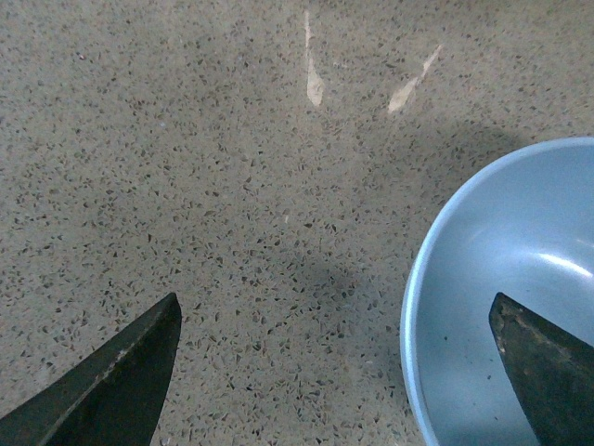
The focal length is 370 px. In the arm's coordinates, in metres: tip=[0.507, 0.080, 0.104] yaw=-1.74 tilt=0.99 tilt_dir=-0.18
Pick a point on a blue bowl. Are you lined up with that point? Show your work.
Blue bowl: pixel (512, 234)
Going straight down, the gripper lands at: (313, 341)
Error right in the picture ~ 0.083 m
Error up in the picture ~ 0.042 m
Picture right, in the arm's axes = (cos(yaw), sin(yaw)) = (cos(-1.74), sin(-1.74)) = (-0.168, -0.986)
Picture up, in the arm's axes = (-sin(yaw), cos(yaw)) = (0.986, -0.168)
Move = error right * picture right + error up * picture up = 0.083 * (-0.168, -0.986) + 0.042 * (0.986, -0.168) = (0.027, -0.089) m
New position = tip + move = (0.507, 0.080) + (0.027, -0.089) = (0.534, -0.009) m
Distance to move = sqrt(0.027**2 + (-0.089)**2) = 0.093 m
Lined up (within 0.02 m)? 0.093 >= 0.02, so no
